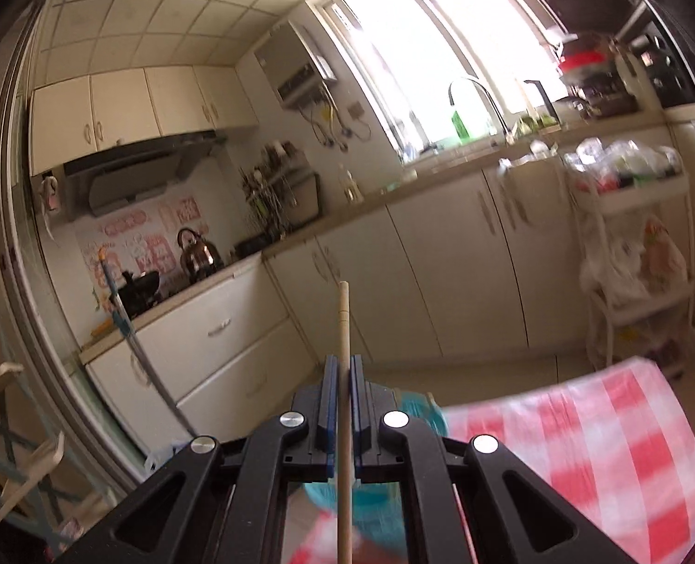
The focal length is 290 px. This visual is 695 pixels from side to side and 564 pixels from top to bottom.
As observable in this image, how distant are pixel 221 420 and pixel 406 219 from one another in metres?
1.168

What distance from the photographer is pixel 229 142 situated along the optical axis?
6.037 ft

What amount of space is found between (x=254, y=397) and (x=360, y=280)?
770 millimetres

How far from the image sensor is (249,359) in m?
1.306

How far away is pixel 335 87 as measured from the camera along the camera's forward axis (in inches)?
56.92

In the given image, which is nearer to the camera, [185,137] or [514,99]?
[514,99]

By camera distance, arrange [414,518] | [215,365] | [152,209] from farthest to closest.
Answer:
[152,209], [215,365], [414,518]

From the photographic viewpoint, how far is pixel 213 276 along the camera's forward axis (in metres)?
1.252

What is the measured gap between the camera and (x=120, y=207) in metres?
1.348

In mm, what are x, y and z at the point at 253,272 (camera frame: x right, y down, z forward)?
(-488, -50, 1438)

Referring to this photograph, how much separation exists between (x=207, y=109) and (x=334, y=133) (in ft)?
2.919

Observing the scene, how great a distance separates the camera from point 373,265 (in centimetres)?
117.2

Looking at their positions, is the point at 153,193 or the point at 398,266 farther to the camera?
the point at 153,193

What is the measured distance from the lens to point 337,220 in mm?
1175

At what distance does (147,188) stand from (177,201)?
25.9cm

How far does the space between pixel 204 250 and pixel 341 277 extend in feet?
2.743

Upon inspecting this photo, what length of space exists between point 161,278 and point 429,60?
6.748 ft

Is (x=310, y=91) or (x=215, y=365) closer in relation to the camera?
(x=215, y=365)

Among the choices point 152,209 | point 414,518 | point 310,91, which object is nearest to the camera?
point 414,518

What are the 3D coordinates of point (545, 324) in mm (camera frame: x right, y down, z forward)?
(736, 148, 868)

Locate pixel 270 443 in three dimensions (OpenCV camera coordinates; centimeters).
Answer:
(-2.1, 4.4, 6.7)

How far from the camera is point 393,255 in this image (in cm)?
110.6

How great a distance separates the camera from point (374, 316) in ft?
4.208
